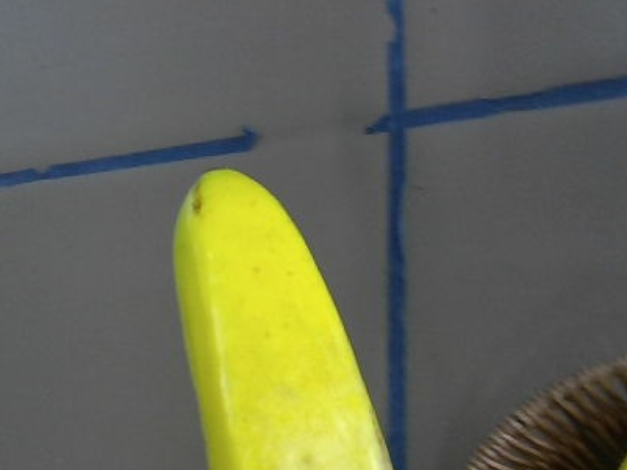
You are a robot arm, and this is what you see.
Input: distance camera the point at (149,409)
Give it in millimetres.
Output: 438mm
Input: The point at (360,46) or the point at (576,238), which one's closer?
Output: the point at (576,238)
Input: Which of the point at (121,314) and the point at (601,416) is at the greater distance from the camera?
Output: the point at (121,314)
